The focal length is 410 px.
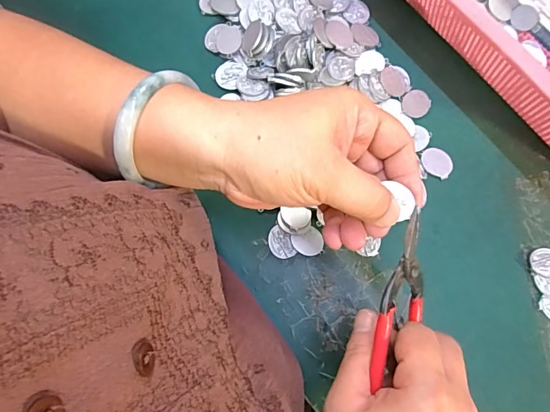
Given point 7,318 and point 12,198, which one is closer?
point 7,318

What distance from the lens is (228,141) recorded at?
19.6 cm

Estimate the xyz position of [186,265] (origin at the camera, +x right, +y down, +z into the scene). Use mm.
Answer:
(-44, 30, 211)

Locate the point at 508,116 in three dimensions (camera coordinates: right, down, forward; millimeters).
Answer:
(186, -72, 316)

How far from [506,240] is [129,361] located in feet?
0.880

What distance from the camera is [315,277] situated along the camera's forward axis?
299 mm

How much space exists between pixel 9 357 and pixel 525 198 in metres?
0.327

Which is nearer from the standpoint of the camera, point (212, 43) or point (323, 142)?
point (323, 142)

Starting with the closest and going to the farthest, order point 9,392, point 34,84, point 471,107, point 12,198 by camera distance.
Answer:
point 9,392, point 12,198, point 34,84, point 471,107

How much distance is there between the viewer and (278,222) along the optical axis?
0.305 meters

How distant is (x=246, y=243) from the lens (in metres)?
0.308

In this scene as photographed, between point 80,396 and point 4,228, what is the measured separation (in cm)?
6.4

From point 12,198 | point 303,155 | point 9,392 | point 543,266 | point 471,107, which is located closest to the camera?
point 9,392

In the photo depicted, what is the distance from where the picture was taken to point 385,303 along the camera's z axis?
0.211 m

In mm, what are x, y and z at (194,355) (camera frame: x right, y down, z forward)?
(-35, 66, 186)

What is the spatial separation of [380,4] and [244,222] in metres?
0.217

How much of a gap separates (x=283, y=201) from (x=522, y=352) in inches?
8.59

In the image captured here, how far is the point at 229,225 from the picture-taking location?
12.30 inches

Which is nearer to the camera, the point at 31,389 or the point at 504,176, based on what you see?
the point at 31,389

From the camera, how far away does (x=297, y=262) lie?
30.2cm

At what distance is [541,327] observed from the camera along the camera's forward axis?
11.14 inches

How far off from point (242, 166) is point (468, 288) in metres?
0.200

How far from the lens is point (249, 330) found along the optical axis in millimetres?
251
